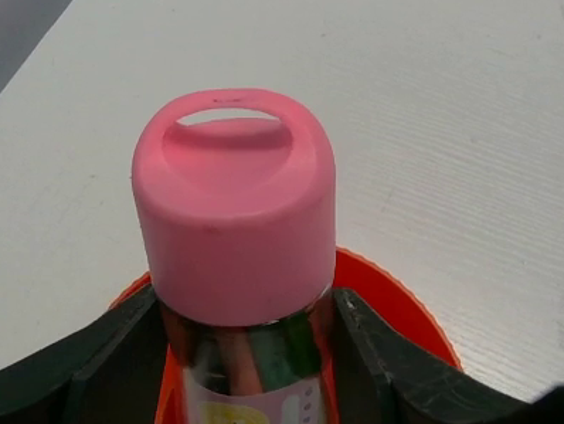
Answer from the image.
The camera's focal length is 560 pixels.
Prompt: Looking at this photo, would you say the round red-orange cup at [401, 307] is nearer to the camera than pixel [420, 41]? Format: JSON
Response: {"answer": true}

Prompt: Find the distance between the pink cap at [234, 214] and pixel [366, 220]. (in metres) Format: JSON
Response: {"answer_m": 0.22}

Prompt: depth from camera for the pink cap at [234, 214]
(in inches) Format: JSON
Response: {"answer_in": 4}

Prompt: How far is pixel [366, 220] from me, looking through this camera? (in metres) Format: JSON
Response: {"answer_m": 0.32}

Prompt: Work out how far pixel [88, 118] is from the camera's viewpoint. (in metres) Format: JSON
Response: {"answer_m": 0.36}

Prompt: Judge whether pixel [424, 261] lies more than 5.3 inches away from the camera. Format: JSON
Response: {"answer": true}

